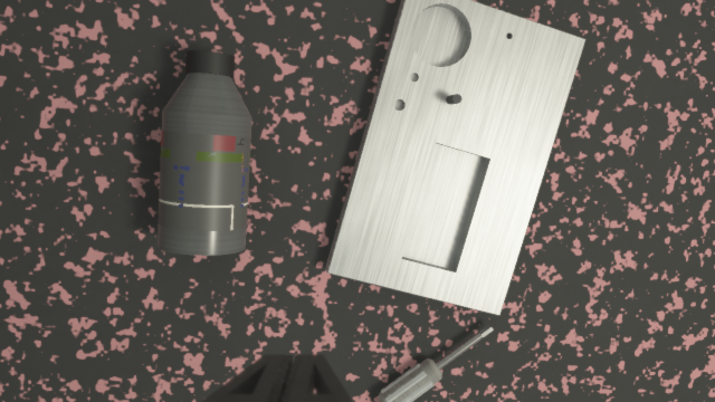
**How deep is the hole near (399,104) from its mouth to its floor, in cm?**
Approx. 0.6 cm.

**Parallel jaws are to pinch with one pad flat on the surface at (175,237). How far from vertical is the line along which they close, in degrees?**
Approx. 29 degrees.

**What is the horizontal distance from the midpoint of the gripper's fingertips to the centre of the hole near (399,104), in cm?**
Approx. 10.8 cm.

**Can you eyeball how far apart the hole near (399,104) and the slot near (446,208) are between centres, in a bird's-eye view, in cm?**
Approx. 8.0 cm.

